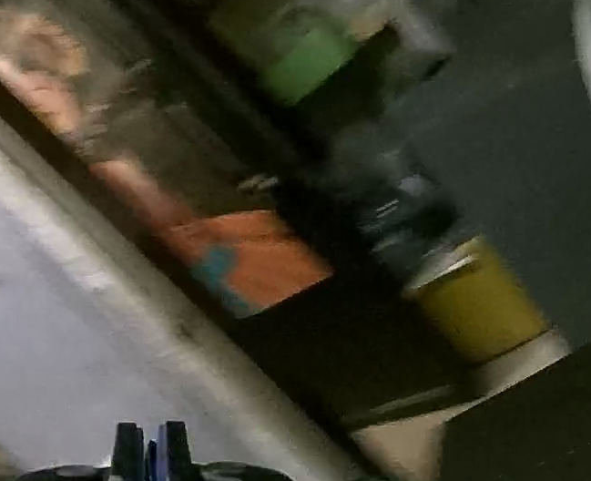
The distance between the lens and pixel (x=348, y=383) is 1922 mm.
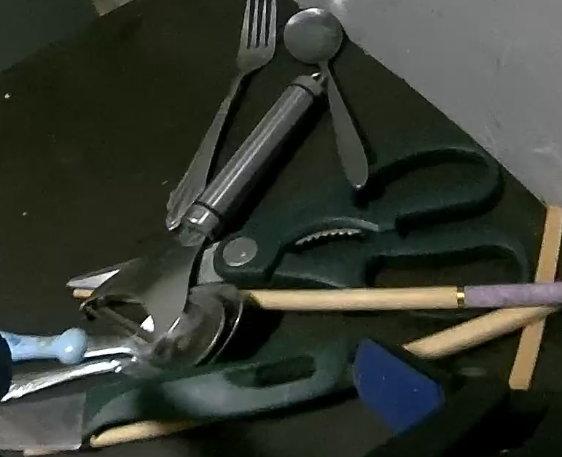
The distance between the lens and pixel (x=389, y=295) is 184 mm.
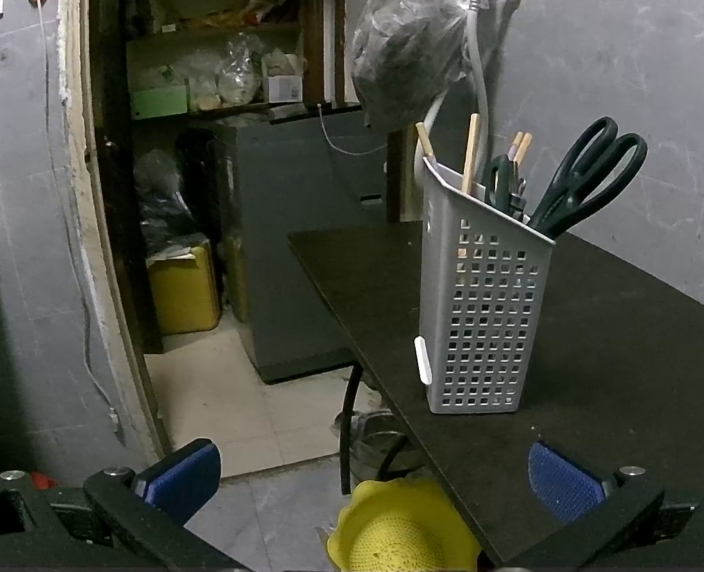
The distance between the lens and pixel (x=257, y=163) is 1308 mm.
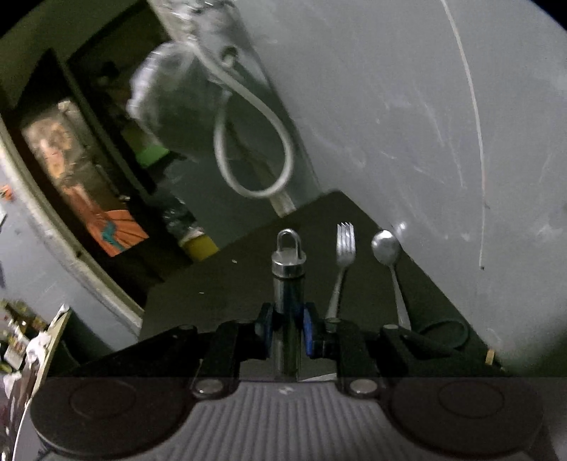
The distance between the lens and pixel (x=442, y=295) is 241 mm.
